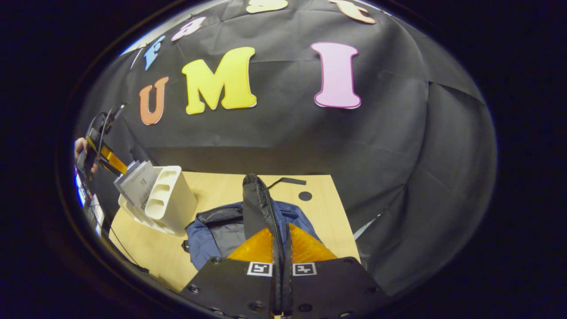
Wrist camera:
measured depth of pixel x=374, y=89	36.2 centimetres
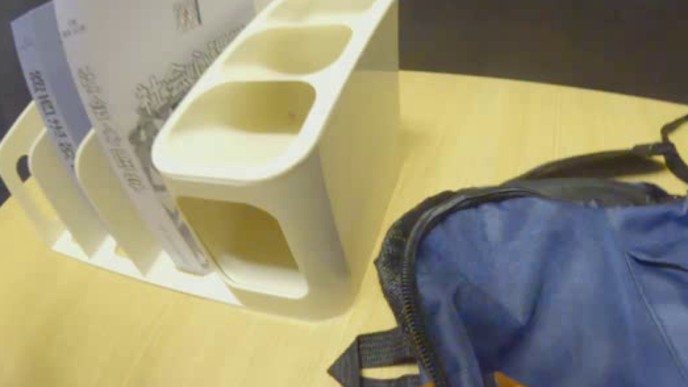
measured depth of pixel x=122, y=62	23.9 centimetres
